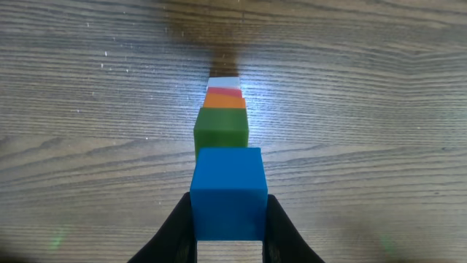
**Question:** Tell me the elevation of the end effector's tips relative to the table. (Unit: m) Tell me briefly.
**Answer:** To bring its tips level with the table, the hand must descend 0.127 m.

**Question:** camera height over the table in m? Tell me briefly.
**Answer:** The camera is 0.202 m above the table.

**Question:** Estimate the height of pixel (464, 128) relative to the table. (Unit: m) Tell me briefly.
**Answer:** Pixel (464, 128) is 0.000 m above the table.

